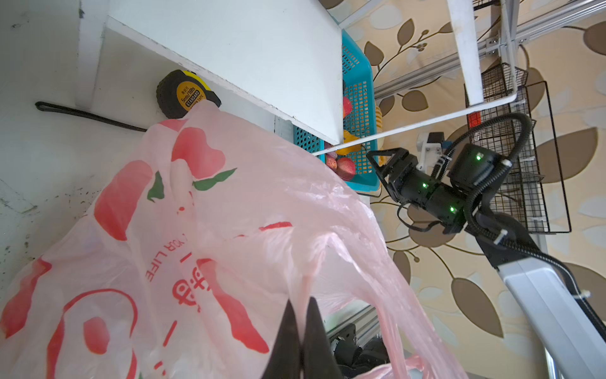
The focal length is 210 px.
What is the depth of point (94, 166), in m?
0.240
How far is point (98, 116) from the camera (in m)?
0.243
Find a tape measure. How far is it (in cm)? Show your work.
Location: (181, 90)
Opposite edges: (157, 100), (207, 85)
Apparent size = sqrt((207 - 157)**2 + (100 - 85)**2) = 52 px
Physical size ~ 6.8 cm
Depth = focal length * physical size / apparent size = 210 * 6.8 / 52 = 27.5 cm
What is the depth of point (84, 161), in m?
0.234
